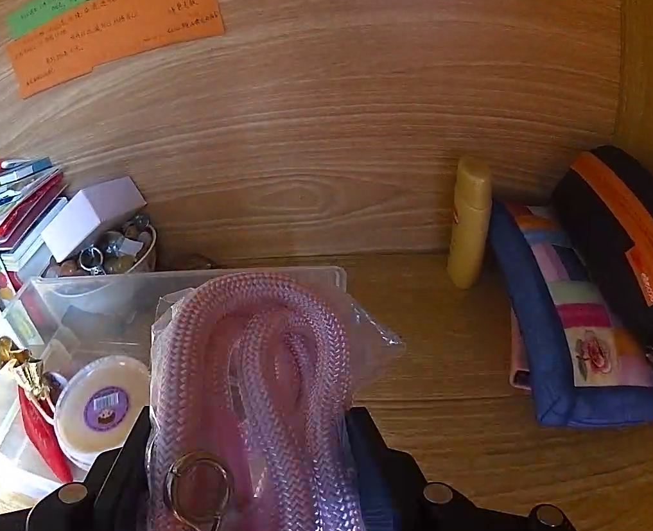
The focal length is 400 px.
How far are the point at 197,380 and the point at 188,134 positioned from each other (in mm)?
262

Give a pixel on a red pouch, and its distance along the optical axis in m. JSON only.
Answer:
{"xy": [37, 419], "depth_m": 0.188}

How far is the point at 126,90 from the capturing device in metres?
0.28

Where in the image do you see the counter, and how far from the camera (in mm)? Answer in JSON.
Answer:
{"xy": [483, 451], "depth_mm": 209}

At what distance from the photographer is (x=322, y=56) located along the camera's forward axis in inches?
10.38

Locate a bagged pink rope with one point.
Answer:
(252, 445)

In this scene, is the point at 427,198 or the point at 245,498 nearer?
the point at 245,498

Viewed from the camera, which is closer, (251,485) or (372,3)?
(251,485)

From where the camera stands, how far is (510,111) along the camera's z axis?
27.1cm

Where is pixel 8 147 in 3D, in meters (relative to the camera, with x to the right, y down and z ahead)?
(-0.317, -0.139, 0.302)

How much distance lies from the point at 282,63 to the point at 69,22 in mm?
183

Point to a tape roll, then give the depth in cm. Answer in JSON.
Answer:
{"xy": [104, 403], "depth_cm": 17.5}

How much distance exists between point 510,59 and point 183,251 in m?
0.34

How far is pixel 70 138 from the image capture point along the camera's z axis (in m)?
0.30

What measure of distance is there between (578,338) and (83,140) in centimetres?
41.0

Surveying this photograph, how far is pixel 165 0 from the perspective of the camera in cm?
23.3

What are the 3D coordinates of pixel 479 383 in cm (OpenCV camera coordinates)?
(10.7, 7.5, 24.9)

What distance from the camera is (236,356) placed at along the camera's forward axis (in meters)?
0.11

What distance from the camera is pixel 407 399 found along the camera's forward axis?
0.24m

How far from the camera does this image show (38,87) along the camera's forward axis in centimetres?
26.6

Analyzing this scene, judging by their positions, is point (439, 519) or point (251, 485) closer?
point (439, 519)
